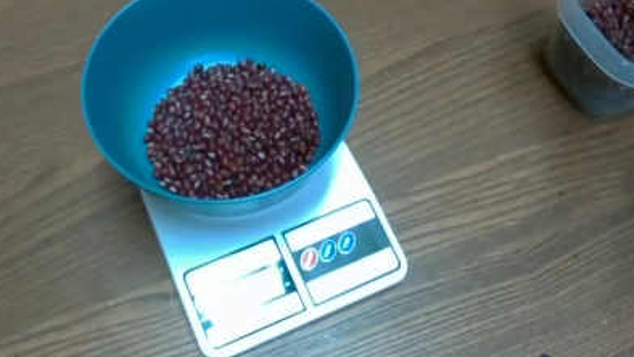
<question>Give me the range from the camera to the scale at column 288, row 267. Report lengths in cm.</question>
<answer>35.3 cm.</answer>
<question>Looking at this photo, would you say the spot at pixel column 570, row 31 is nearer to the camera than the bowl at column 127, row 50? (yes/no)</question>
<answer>No.</answer>
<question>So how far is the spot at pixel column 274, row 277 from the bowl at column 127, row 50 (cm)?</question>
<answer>18.0 cm or so.</answer>
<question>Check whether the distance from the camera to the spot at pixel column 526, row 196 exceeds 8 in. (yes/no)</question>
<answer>Yes.</answer>
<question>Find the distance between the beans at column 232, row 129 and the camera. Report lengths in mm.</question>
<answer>Roughly 363 mm.</answer>
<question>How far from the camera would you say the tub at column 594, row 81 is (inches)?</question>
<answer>16.3 in or so.</answer>
